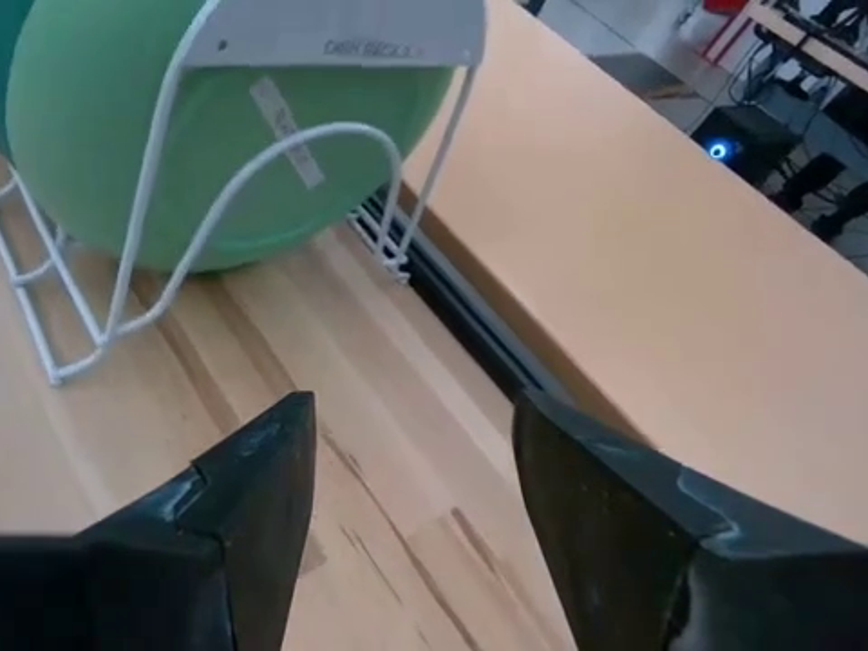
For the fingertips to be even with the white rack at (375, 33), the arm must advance 18.1 centimeters.
